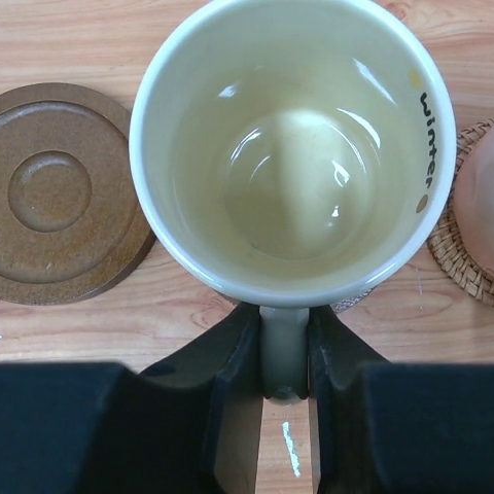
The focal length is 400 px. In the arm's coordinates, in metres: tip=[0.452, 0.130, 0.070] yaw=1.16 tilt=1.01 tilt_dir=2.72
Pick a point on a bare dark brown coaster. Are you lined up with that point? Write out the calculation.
Bare dark brown coaster: at (64, 231)
Where the gripper would land if lowered vertically: (287, 297)
Gap right in the image ~ -0.109 m
Gap up in the image ~ 0.032 m
Image right, in the arm's axes = (cos(yaw), sin(yaw)) = (cos(1.16), sin(1.16)) = (0.399, 0.917)
Image up, in the arm's axes = (-sin(yaw), cos(yaw)) = (-0.917, 0.399)
Move = gap right * image right + gap up * image up = -0.109 * (0.399, 0.917) + 0.032 * (-0.917, 0.399) = (-0.073, -0.087) m
Goal = tip + move = (0.452, 0.130) + (-0.073, -0.087) = (0.379, 0.043) m
Length of the move = sqrt((-0.073)**2 + (-0.087)**2) = 0.114 m
Lined up (within 0.02 m)? 0.114 >= 0.02, so no
